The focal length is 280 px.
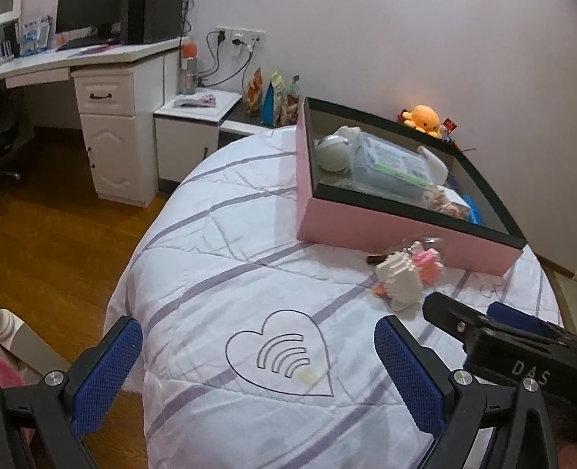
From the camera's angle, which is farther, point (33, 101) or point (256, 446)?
point (33, 101)

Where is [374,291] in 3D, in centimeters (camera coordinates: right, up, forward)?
(7.2, -4.6, 22.3)

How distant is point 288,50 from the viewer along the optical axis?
1.14 metres

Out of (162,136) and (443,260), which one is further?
(162,136)

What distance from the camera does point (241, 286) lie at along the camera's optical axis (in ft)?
0.64

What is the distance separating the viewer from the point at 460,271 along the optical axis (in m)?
0.27

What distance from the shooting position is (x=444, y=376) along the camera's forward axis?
0.07 m

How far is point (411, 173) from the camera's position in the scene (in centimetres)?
25.0

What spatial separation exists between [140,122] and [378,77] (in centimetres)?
111.5

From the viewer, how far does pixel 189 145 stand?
1128 mm

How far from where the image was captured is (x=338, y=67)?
1179mm

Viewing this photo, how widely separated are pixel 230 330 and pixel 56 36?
2.06 m

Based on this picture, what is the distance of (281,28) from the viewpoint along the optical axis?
1.07 m

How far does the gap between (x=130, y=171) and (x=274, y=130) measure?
94.8 centimetres

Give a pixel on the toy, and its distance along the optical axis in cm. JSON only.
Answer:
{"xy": [399, 276], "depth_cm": 20.5}

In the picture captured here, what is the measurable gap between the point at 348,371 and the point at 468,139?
1.65 metres

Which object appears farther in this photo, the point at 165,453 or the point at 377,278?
the point at 377,278

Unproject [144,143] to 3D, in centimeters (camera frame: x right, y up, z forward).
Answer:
(-59.7, 39.1, 103.3)
